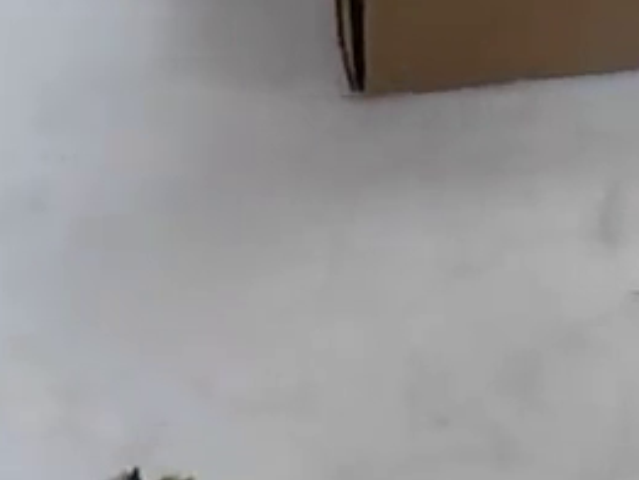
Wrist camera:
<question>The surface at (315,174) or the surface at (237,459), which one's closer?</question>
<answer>surface at (237,459)</answer>
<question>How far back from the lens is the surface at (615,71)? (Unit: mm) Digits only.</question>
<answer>251</answer>
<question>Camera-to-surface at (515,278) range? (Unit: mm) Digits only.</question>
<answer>221</answer>
